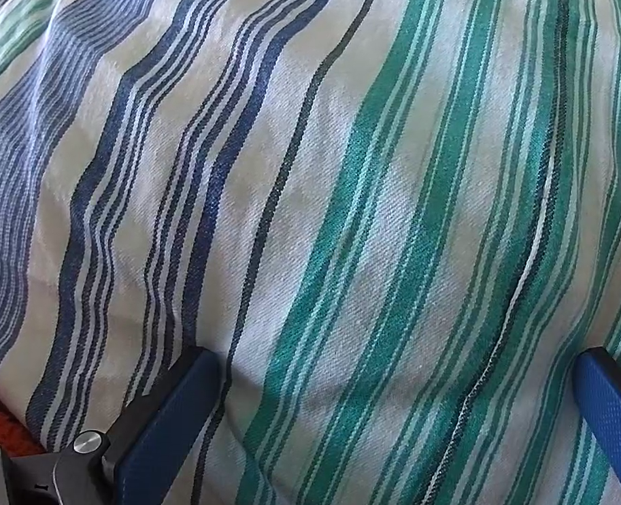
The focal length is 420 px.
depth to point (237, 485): 9.0 cm.
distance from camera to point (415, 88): 9.8 cm.
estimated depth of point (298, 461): 8.7 cm.
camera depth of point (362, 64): 10.2 cm.
